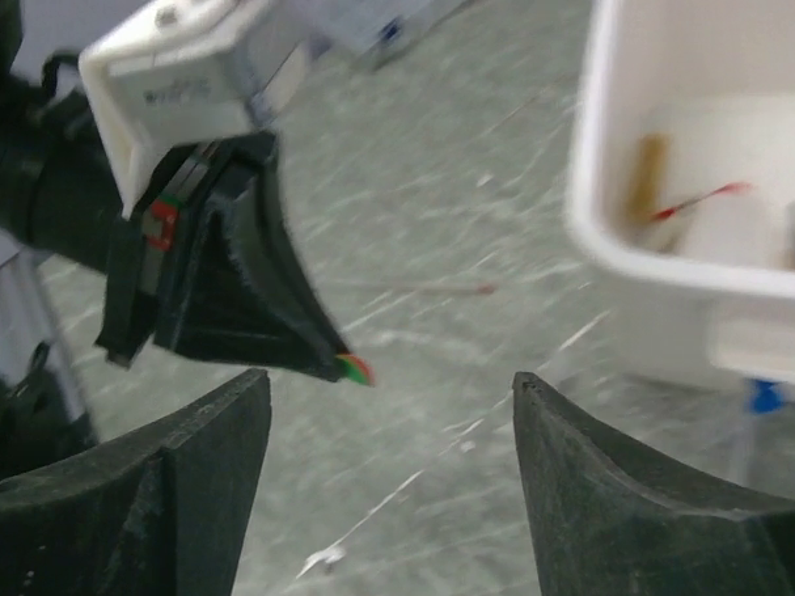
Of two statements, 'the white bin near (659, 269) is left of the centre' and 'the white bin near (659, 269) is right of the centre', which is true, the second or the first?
The second.
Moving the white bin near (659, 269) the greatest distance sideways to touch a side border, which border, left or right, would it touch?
Left.
